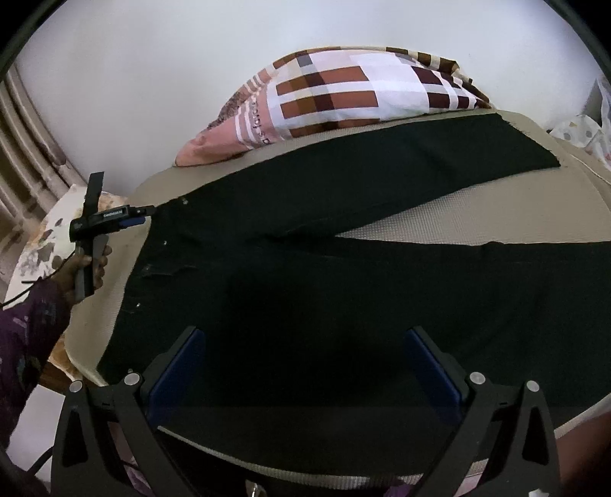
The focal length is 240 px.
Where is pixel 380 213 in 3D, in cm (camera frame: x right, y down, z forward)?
(8.5, -5.5, 25.0)

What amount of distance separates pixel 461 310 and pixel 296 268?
164 mm

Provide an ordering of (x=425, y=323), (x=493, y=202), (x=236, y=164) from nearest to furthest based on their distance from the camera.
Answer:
(x=425, y=323), (x=493, y=202), (x=236, y=164)

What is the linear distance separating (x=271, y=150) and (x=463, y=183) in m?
0.307

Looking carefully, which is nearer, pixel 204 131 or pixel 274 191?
pixel 274 191

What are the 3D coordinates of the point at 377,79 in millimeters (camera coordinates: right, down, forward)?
(118, -294, 285)

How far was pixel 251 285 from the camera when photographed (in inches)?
9.54

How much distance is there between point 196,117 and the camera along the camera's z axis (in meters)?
0.538

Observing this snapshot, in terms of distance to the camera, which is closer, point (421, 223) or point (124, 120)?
point (421, 223)

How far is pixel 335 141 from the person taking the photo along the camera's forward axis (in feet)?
1.082

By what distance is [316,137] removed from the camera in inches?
13.73

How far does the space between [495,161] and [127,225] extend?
2.029ft

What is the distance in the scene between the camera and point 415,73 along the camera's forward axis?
0.893 feet

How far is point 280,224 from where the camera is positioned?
0.907ft

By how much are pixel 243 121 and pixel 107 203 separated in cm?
59.3

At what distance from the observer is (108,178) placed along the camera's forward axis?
0.784 metres

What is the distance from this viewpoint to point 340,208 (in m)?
0.265

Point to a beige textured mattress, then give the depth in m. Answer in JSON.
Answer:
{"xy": [497, 214], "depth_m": 0.209}

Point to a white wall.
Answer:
(153,77)
